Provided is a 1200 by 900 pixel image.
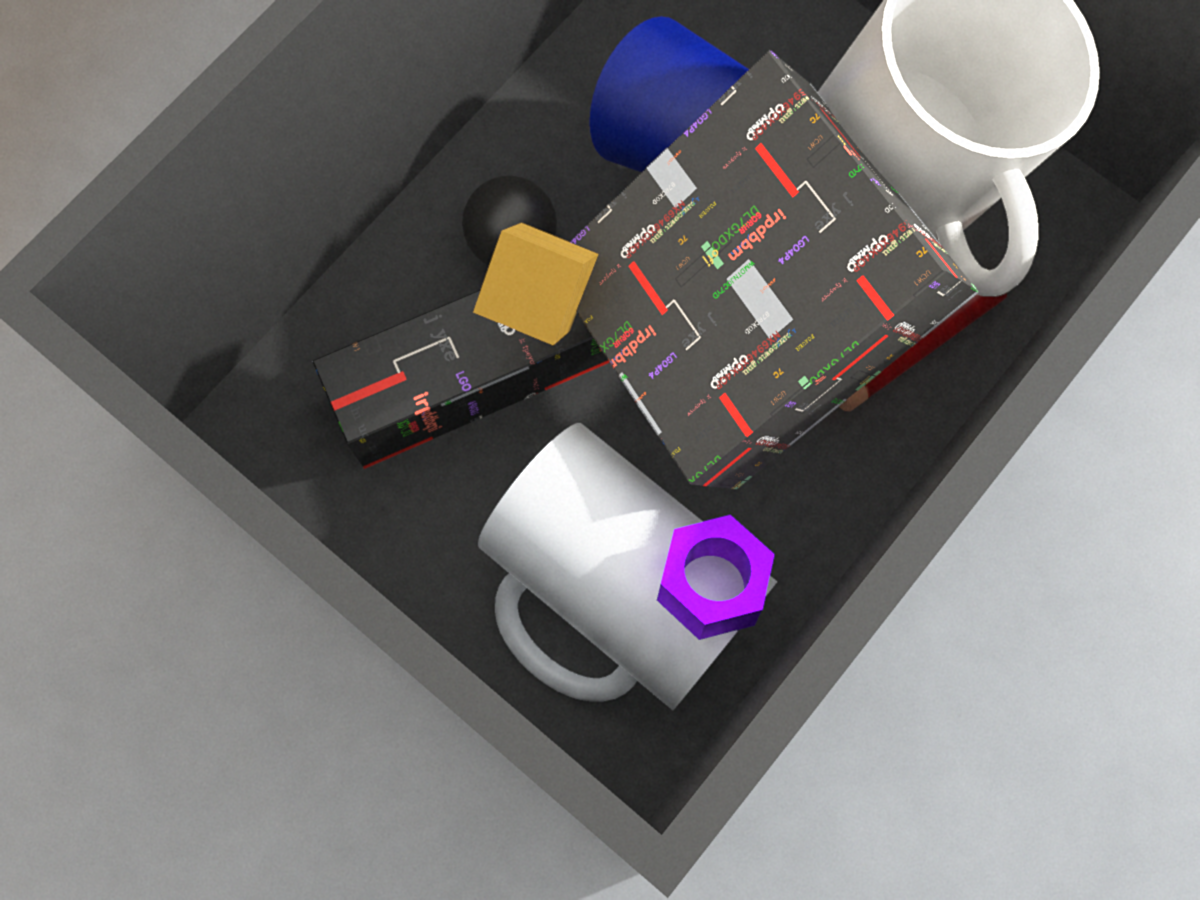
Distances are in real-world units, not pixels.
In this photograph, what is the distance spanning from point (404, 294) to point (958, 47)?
0.877 ft

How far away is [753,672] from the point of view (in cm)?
58.6

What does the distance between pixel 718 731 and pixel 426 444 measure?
18.2 centimetres

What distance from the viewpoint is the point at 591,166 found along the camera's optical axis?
0.647 metres

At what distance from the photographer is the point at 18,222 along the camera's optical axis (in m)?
0.642

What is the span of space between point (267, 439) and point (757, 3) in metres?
0.322

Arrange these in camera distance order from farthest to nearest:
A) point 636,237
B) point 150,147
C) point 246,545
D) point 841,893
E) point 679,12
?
point 679,12 → point 246,545 → point 841,893 → point 636,237 → point 150,147

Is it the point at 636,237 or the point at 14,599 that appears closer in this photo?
the point at 636,237

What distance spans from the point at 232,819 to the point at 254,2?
39.4 cm

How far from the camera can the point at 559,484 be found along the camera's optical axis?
52.8cm

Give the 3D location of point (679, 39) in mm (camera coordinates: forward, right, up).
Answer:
(571, 34, 174)

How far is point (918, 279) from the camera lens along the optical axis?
1.515 feet

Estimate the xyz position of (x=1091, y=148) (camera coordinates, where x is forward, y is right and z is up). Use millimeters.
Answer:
(636, 232, 142)

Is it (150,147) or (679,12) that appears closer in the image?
(150,147)

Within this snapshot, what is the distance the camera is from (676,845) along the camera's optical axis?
408 mm

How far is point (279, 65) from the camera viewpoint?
48.6cm

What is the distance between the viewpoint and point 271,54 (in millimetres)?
477

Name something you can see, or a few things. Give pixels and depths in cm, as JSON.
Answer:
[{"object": "nut", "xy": [728, 548], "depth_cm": 51.1}, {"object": "cube", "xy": [535, 283], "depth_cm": 50.1}]
